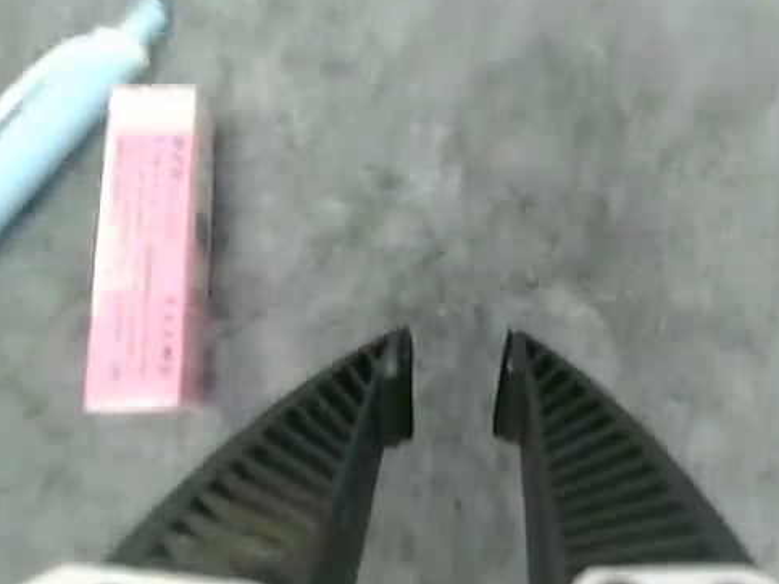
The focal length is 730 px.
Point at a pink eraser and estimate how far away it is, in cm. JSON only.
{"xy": [147, 247], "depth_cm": 12.9}
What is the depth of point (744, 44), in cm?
18.0
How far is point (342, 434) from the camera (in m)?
0.10
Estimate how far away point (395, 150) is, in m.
0.16
